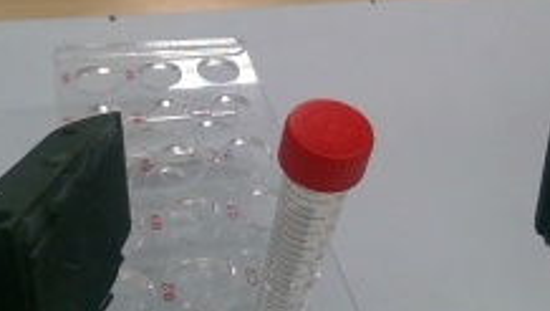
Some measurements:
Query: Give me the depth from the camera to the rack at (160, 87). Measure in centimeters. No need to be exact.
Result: 21cm
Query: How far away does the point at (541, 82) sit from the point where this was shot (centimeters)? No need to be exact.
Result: 38cm
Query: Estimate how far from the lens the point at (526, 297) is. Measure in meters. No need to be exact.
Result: 0.26m
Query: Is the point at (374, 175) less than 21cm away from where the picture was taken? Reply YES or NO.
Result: NO
